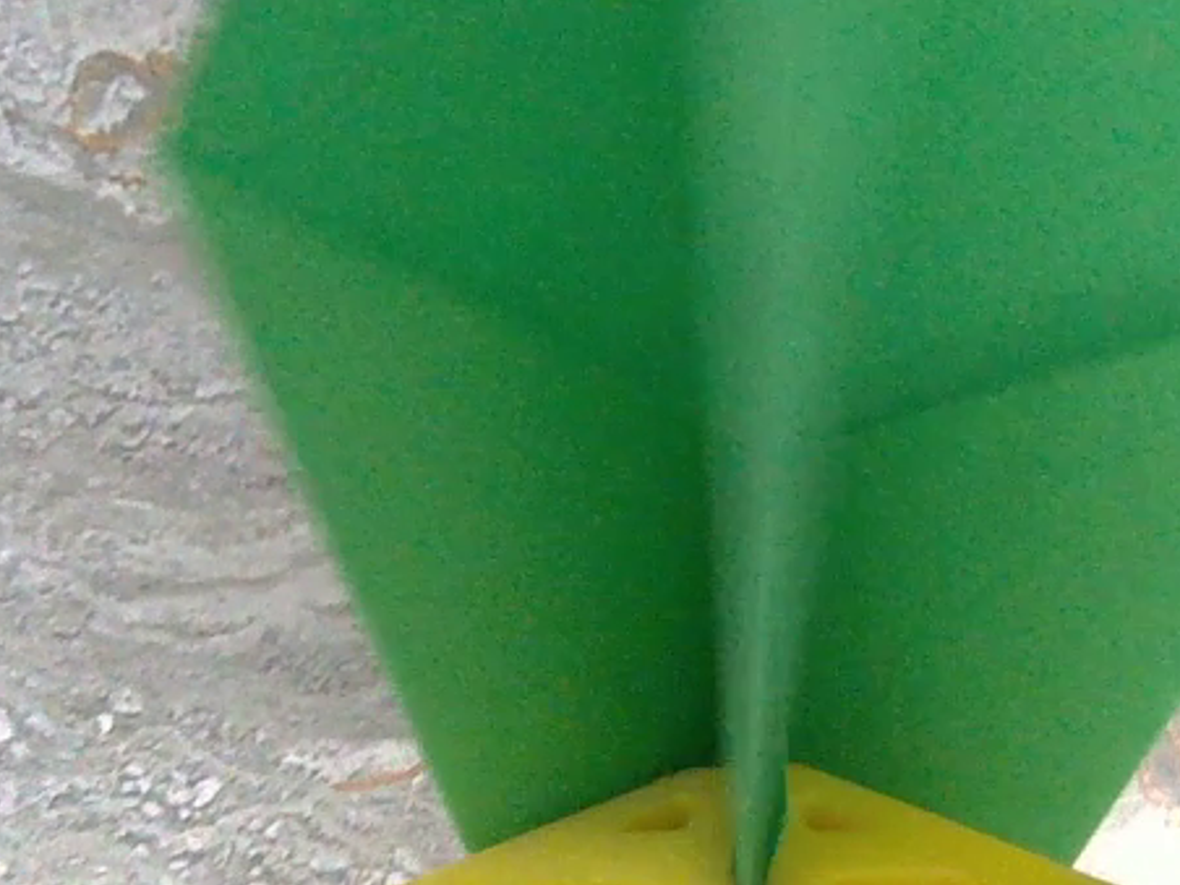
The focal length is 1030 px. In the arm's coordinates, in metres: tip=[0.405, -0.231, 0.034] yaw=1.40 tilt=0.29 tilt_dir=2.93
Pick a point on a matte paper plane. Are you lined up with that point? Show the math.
Matte paper plane: at (1003, 202)
Going straight down, the gripper lands at: (741, 771)
Error right in the image ≈ 0.025 m
Error up in the image ≈ 0.056 m
Image right, in the arm's axes = (cos(yaw), sin(yaw)) = (cos(1.40), sin(1.40)) = (0.170, 0.985)
Image up, in the arm's axes = (-sin(yaw), cos(yaw)) = (-0.985, 0.170)
Move = error right * image right + error up * image up = 0.025 * (0.170, 0.985) + 0.056 * (-0.985, 0.170) = (-0.051, 0.034) m
Target = tip + move = (0.405, -0.231) + (-0.051, 0.034) = (0.354, -0.197) m
Distance to move = sqrt((-0.051)^2 + 0.034^2) = 0.061 m
Lined up (within 0.02 m)? 0.061 >= 0.02, so no
